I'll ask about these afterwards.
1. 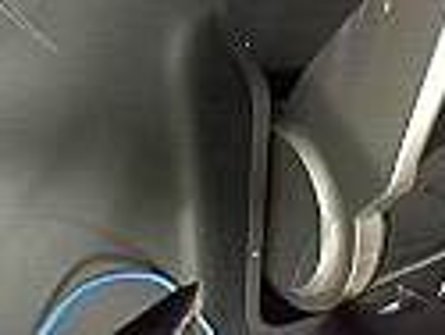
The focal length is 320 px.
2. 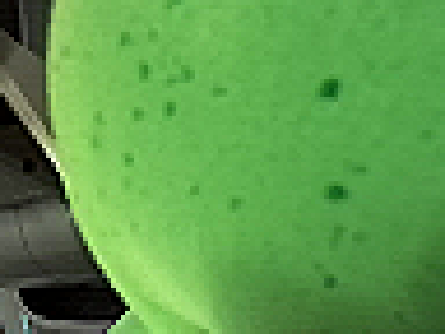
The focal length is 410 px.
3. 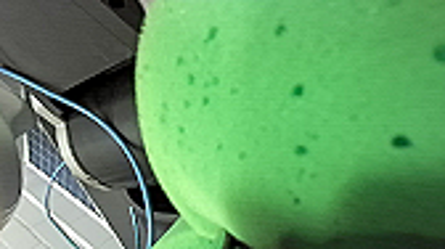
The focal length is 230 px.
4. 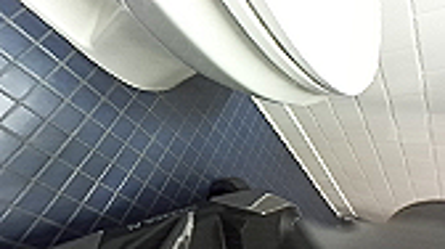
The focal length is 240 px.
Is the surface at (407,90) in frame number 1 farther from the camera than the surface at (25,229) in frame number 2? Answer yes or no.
No
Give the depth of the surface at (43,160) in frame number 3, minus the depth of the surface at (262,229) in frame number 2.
96.6 cm
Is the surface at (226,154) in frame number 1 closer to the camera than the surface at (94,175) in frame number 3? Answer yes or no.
Yes
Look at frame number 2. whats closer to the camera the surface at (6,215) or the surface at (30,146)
The surface at (30,146)
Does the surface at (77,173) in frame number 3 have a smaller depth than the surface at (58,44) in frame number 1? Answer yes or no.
No
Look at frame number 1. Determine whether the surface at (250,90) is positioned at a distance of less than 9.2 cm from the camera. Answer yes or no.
No
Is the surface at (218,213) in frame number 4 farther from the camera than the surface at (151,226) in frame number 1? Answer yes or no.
Yes
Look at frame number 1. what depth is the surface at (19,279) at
~17.4 cm
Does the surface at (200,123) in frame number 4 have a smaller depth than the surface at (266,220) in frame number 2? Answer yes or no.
No
